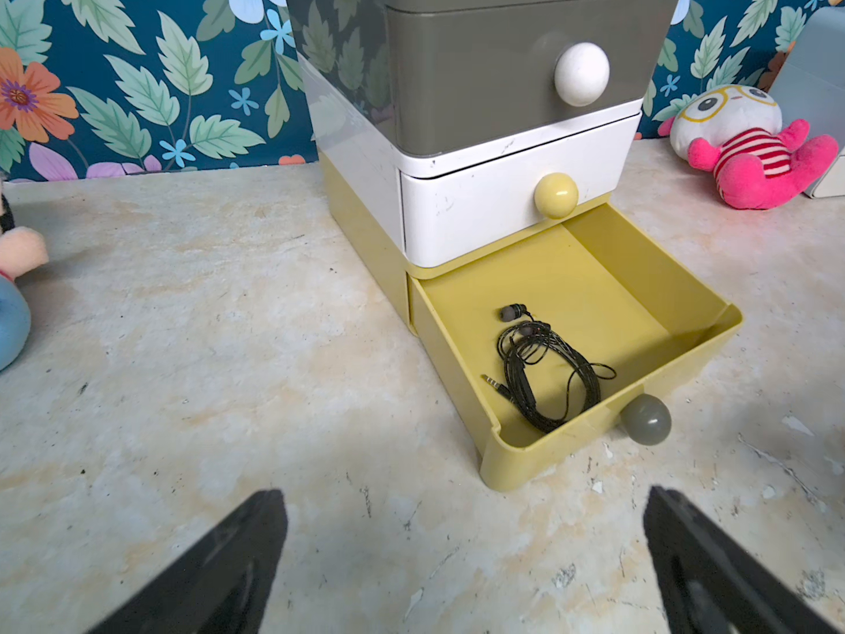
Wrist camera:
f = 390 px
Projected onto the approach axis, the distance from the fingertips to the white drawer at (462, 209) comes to 168 mm.
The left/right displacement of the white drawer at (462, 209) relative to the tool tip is 6 mm left.
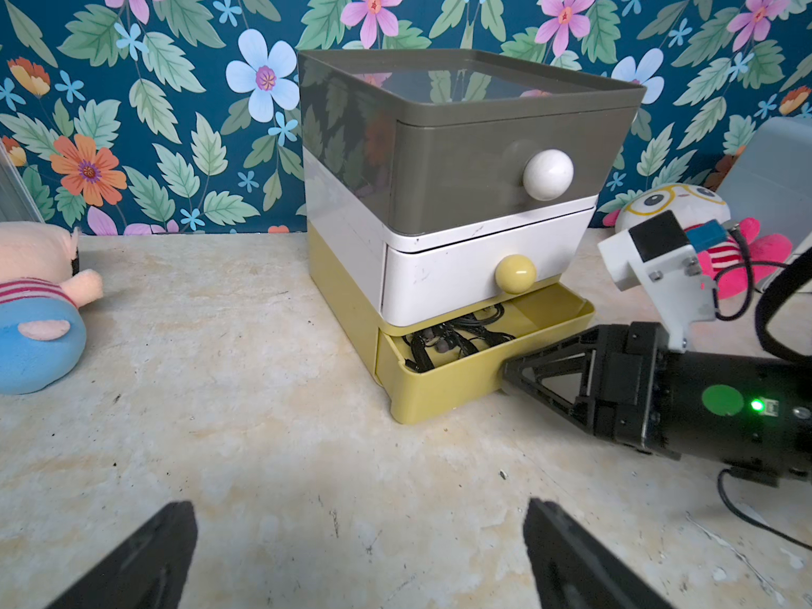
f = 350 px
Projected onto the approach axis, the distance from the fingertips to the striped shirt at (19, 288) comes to 202 mm.
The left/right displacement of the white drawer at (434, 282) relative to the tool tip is 48 mm right.
